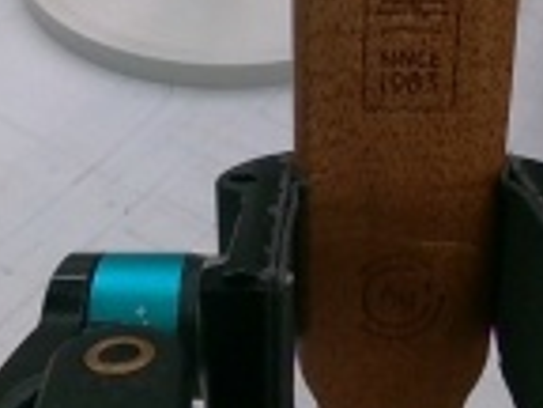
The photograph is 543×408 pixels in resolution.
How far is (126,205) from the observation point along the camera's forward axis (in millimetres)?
306

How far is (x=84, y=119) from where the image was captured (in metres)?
0.34

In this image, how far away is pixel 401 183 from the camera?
9.3cm

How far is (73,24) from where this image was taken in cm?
36.3

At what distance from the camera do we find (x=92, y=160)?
32.3cm

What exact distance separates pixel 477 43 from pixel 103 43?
284 millimetres

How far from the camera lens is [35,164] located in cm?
32.1

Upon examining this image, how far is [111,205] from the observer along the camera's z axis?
30.7 cm

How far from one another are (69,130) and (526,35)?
21.2 centimetres

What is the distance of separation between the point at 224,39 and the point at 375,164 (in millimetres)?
274

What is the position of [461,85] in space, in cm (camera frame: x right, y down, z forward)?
(2.2, -1.4, 9.2)

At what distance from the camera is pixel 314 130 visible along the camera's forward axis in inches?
3.70

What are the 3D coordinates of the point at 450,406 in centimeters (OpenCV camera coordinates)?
(2.2, 2.5, 10.1)

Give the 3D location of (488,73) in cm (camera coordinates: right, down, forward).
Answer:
(2.5, -1.5, 9.2)

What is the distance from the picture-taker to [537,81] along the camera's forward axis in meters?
0.36

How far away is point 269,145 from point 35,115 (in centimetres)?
9.7

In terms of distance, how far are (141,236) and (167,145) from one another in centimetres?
4.7
